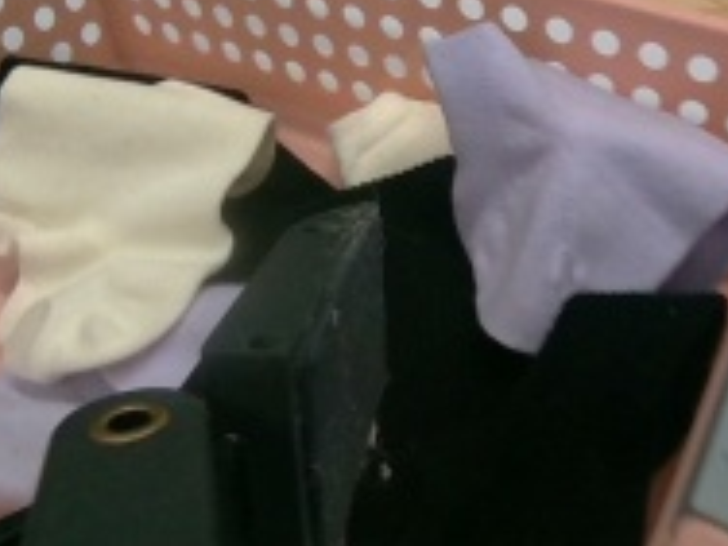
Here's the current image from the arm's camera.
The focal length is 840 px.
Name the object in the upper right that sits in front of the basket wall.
It is a lavender sock.
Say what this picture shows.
It shows a close view of cream, lavender and black socks in a pink basket with round holes, with dark gripper parts in front.
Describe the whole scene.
Several socks in cream, lavender and black lie loosely in a pink plastic basket whose wall has rows of round holes. Dark gripper parts reach in from the bottom of the view, one of them with a brass-coloured ring around a hole. The image is somewhat blurry.
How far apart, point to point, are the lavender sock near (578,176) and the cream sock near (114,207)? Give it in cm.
about 14.6 cm
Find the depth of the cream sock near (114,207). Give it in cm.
about 27.5 cm
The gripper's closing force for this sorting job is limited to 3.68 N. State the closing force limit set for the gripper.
The closing force limit is 3.68 N.
